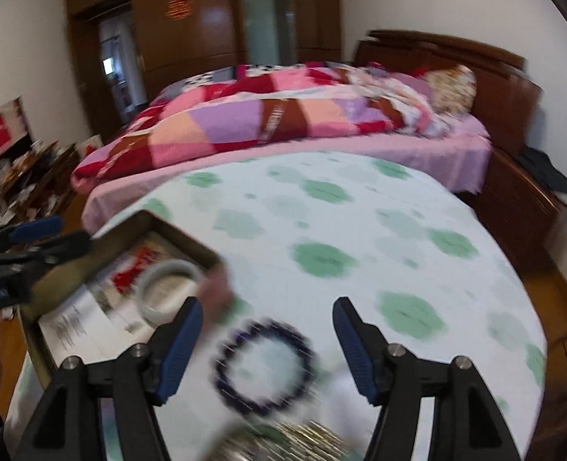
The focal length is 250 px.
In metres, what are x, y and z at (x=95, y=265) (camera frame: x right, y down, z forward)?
(-0.213, 0.039, 0.221)

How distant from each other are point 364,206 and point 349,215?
30mm

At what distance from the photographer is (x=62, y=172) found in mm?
1404

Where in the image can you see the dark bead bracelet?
(264, 366)

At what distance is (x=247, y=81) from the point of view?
98.1 centimetres

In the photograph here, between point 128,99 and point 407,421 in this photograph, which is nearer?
point 407,421

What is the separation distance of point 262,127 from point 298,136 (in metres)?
0.131

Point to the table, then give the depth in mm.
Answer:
(353, 245), 262 mm

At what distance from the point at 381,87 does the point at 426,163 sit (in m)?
0.528

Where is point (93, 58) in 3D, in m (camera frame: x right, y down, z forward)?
(-2.560, -2.453, 2.026)

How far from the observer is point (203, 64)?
2.433m

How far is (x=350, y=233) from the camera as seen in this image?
0.904ft

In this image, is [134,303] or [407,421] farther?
[134,303]

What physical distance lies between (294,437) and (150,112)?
145.9cm

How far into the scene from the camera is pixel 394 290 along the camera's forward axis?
21.7 cm

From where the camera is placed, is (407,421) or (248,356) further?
(248,356)

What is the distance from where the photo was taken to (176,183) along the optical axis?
0.364 meters

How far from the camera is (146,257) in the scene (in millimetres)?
247

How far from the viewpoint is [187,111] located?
31.05 inches
